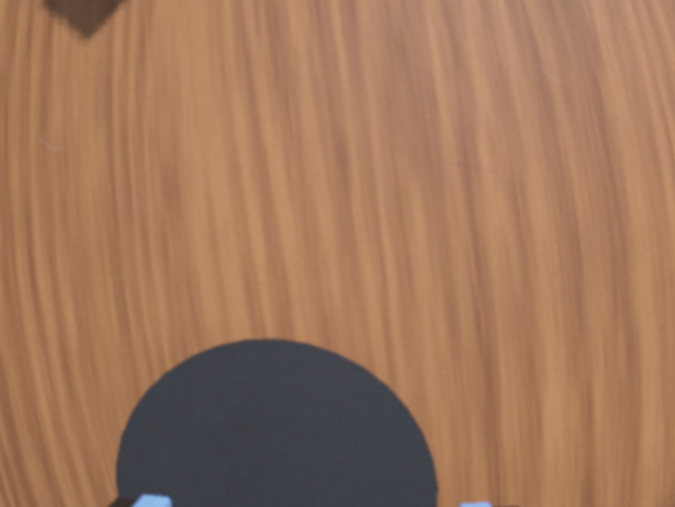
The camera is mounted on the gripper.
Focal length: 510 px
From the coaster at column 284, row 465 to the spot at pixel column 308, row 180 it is 8.3cm.
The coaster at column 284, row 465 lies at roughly 13.9cm from the camera.
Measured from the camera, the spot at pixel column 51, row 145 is 14.6cm away.
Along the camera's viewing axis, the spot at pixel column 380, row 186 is 14.5cm out.
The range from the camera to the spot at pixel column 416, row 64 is 14.6cm.
